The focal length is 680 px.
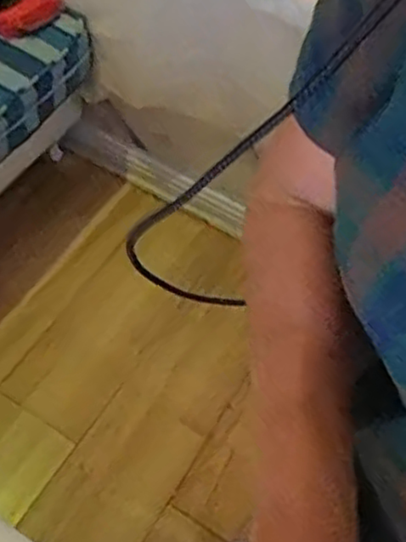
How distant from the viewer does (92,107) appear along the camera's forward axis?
1512 mm

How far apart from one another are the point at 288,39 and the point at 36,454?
0.898m

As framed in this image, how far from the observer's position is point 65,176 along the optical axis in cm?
177.6

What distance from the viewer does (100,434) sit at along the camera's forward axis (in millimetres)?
1365

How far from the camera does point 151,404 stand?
55.02 inches

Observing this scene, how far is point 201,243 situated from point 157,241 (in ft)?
0.356

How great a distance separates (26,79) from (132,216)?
0.477 m

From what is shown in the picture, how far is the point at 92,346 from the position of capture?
1440 millimetres

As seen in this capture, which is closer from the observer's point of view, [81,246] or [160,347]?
[160,347]

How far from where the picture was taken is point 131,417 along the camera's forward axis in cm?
138.5

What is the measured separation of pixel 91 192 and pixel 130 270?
0.387 meters

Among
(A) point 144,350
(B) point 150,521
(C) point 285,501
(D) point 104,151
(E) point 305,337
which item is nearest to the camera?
(C) point 285,501

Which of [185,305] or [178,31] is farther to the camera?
[185,305]

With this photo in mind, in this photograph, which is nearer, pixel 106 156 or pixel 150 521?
pixel 150 521

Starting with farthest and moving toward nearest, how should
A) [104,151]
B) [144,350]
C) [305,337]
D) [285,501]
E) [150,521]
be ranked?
1. [104,151]
2. [144,350]
3. [150,521]
4. [305,337]
5. [285,501]

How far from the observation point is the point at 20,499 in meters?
1.279

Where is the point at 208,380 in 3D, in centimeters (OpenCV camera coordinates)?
(1.0, 22.7, 141.4)

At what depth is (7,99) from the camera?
126.4cm

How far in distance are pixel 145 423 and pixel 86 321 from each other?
260mm

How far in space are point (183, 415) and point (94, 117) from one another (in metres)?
0.693

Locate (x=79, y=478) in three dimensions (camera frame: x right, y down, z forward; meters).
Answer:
(-0.242, 0.404, 1.322)

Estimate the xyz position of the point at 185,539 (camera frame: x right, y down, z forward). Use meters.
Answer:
(-0.033, 0.489, 1.250)

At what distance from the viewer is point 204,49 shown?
4.362 feet
